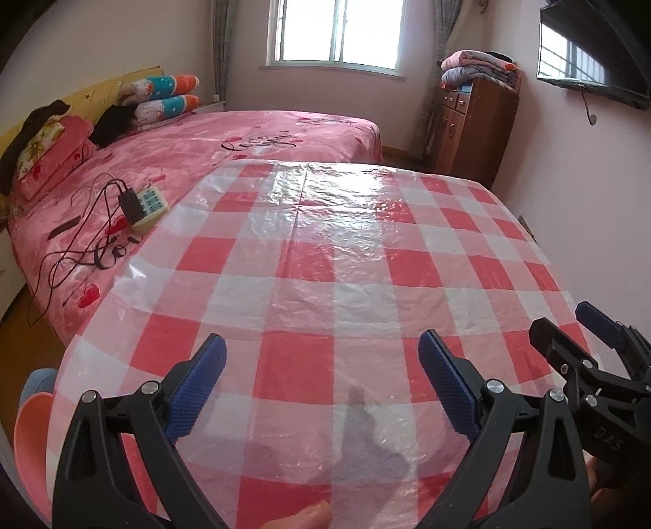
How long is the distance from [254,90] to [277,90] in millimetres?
283

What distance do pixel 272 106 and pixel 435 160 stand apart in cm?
182.1

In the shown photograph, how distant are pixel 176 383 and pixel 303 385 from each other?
0.10m

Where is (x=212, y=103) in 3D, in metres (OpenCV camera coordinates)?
(-1.155, -1.722, 2.057)

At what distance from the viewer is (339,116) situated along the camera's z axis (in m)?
1.41

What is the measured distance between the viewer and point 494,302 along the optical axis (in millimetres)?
221

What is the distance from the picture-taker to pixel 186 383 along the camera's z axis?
0.237ft

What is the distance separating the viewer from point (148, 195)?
1.623 feet

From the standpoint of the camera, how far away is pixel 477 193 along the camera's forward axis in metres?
0.42

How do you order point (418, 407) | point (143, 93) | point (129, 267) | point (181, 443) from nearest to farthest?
point (181, 443) < point (418, 407) < point (129, 267) < point (143, 93)

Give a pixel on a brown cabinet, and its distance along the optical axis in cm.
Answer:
(472,122), 106.5 cm

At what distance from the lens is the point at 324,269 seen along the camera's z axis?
24.3 centimetres

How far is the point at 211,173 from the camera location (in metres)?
0.40

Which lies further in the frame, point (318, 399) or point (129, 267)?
point (129, 267)

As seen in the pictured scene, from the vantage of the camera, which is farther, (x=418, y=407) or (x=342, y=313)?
(x=342, y=313)

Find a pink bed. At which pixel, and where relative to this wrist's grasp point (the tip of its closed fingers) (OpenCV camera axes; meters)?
(228,151), offset (-0.326, -0.436, 0.635)

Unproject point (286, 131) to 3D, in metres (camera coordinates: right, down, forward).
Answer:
(-0.156, -0.593, 0.985)

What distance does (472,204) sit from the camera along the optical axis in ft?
1.26

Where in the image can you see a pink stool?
(33,440)

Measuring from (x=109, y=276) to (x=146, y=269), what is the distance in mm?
221
